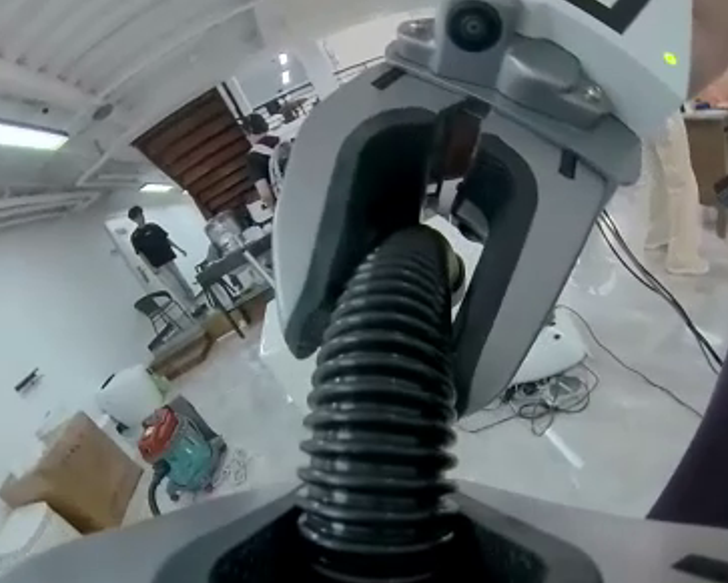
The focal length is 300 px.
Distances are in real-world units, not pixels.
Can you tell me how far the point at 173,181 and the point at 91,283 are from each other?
1901mm

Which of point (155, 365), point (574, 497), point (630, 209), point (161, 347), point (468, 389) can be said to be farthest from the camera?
point (161, 347)

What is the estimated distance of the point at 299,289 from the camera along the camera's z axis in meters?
0.086

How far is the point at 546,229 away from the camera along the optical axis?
8.2cm

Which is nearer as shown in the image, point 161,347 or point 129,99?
point 129,99

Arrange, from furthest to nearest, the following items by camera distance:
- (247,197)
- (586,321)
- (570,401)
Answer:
(247,197), (586,321), (570,401)

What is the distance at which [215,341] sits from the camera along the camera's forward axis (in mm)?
3680

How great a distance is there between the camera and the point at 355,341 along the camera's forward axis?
8.9 cm

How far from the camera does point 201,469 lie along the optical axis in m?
1.373

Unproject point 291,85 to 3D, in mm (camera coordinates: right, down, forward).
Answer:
(-956, -2787, 3705)

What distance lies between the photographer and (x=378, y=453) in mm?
68

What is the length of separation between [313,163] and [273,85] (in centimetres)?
454.1

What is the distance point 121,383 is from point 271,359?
2.559m

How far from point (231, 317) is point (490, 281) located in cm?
354.1

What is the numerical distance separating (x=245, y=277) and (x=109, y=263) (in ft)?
6.910

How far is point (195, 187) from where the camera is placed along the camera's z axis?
4.500 metres

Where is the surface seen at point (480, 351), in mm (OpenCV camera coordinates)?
(32, 16, 79)

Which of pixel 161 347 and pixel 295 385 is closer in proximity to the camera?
pixel 295 385

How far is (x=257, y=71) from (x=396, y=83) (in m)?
4.397

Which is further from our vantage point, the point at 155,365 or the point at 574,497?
the point at 155,365

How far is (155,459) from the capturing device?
1244 mm

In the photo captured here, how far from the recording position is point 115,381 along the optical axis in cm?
252.1

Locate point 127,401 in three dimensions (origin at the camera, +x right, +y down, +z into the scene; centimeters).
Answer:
(-238.9, 103.4, 247.2)
